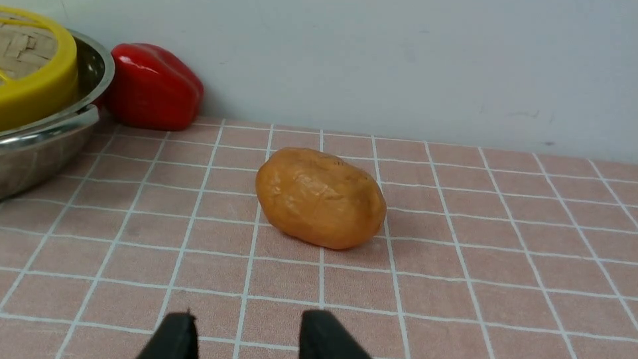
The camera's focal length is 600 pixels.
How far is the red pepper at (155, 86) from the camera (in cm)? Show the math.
Actual size ≈ 7.5 cm
Endpoints: (149, 128), (161, 48)
Size in pixels = √((161 − 149)² + (128 − 48)²) = 81 px
Depth = focal length × actual size / size in pixels = 600 × 7.5 / 81 = 55.6 cm
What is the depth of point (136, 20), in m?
0.565
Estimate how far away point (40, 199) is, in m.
0.462
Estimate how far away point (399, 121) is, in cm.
56.8
